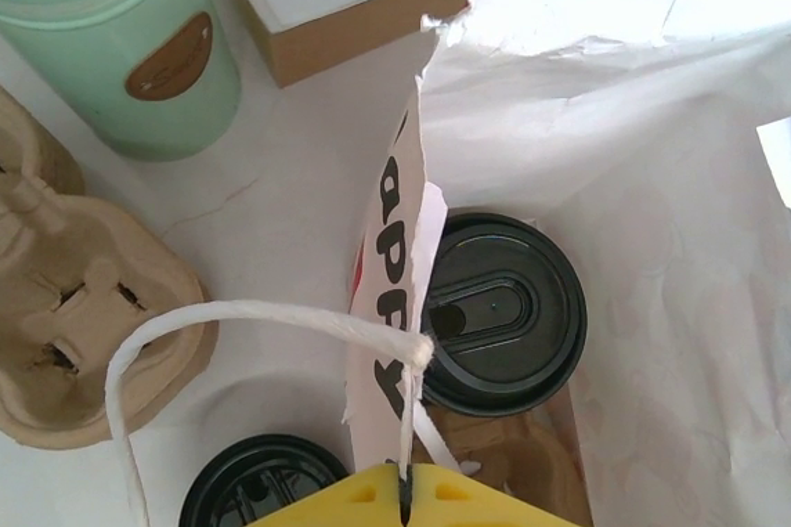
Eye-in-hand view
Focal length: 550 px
Input: What vertical correction in the tool frame aligns the tool tip with the mint-green cup located at x=108, y=43?
1) up 7 cm
2) down 7 cm
Output: 1
Input: Which side of the fingers is the mint-green cup located at x=108, y=43 on, and how far over?
1) right 13 cm
2) left 13 cm
Output: 2
Input: Robot, is the pulp cup carrier located at x=53, y=320 under 20 cm from your finger tips?
1) Yes
2) No
Output: 2
